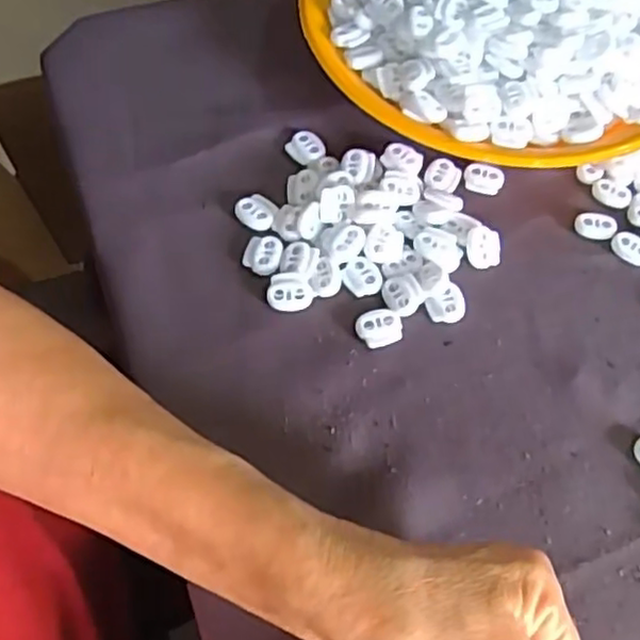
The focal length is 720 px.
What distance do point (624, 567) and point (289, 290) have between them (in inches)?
7.81

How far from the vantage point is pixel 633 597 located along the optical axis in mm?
295

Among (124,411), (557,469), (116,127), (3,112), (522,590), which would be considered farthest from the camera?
(3,112)

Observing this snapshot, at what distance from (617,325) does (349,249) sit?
143 millimetres

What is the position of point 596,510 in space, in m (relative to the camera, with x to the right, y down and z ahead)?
(0.123, 0.085, 0.311)

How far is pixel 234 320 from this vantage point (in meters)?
0.359

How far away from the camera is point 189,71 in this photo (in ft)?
1.473

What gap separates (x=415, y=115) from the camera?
0.377m

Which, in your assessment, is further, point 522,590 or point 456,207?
point 456,207

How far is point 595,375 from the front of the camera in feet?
1.123

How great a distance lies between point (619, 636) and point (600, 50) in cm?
29.4

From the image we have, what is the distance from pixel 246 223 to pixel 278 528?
0.636 ft

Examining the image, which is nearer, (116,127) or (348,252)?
(348,252)

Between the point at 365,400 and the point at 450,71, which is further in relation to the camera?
the point at 450,71

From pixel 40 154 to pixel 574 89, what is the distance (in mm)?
598

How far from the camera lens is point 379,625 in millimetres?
219

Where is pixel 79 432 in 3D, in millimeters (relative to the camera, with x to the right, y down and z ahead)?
(-83, 39, 256)

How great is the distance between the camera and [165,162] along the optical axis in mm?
406

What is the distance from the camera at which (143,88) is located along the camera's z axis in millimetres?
440

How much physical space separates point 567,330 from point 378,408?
0.106 metres

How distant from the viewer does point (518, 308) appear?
36.2 centimetres

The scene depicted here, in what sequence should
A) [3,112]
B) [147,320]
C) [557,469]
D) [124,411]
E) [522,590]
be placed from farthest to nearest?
[3,112] > [147,320] > [557,469] > [124,411] > [522,590]

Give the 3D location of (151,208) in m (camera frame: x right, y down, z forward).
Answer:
(-0.089, -0.060, 0.388)
